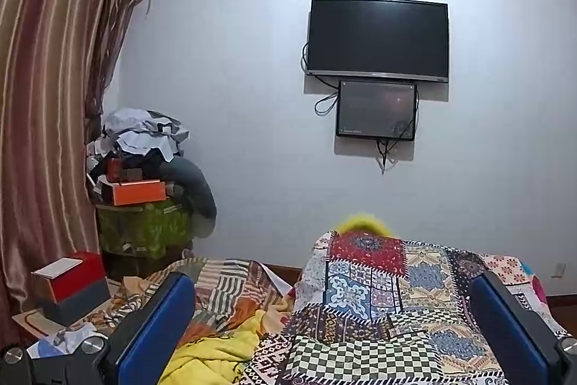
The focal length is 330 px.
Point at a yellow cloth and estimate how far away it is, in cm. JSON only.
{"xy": [202, 367], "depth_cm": 50.9}
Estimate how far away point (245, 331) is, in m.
0.777
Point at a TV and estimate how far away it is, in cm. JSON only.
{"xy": [374, 37], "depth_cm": 156.8}
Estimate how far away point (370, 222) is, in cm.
175.2
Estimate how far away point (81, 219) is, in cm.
137.7
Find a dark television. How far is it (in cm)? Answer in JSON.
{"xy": [372, 108], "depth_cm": 161.1}
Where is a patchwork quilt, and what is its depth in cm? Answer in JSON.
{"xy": [380, 321], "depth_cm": 75.5}
